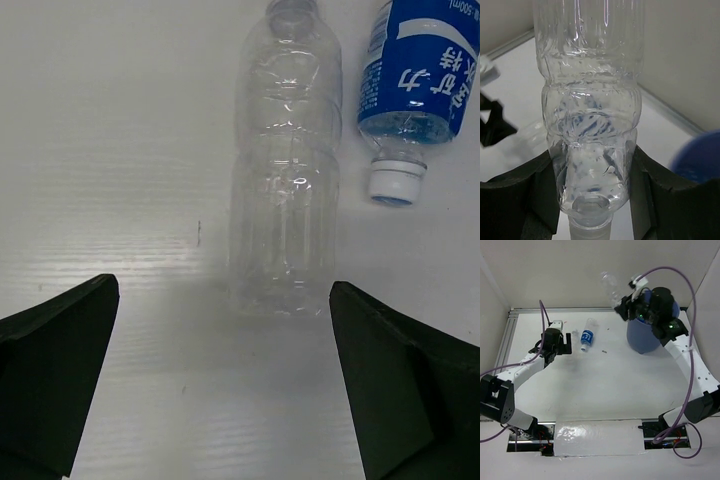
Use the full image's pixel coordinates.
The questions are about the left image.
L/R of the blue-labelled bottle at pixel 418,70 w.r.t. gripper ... right
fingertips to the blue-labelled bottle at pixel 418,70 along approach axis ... 12.5 centimeters
